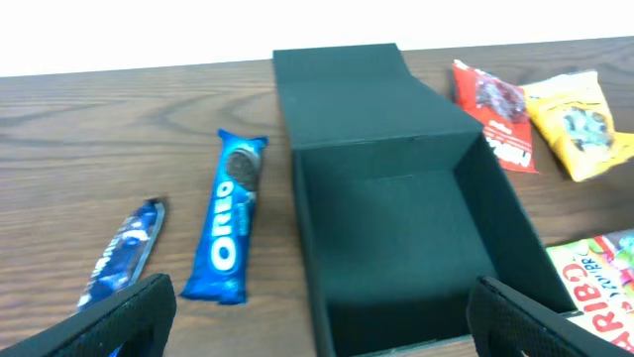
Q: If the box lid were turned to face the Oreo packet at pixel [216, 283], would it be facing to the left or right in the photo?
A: Left.
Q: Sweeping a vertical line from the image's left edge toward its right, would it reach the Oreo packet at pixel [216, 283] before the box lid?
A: Yes.
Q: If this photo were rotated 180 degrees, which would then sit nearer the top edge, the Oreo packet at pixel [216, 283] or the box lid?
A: The Oreo packet.
